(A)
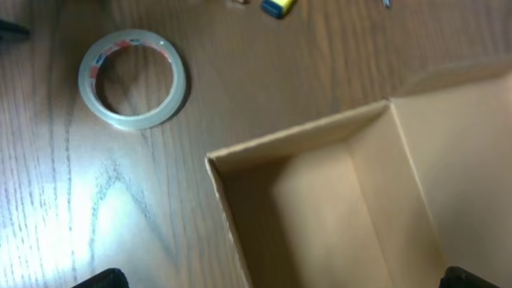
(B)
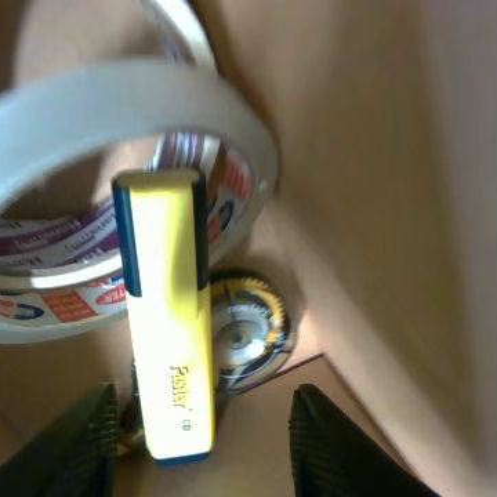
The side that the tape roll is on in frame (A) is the left.
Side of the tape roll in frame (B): left.
